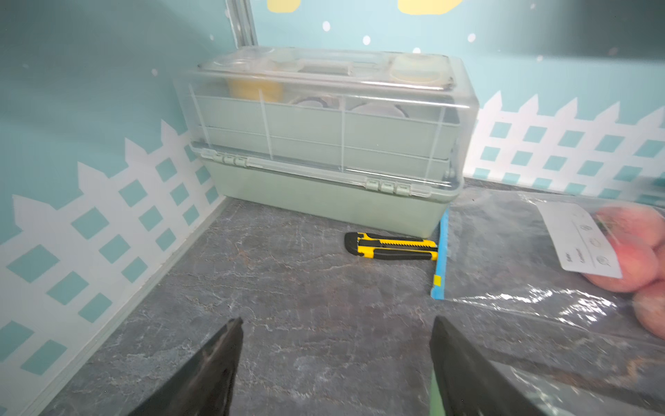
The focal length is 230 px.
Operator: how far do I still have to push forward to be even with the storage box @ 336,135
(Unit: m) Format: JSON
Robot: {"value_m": 0.235}
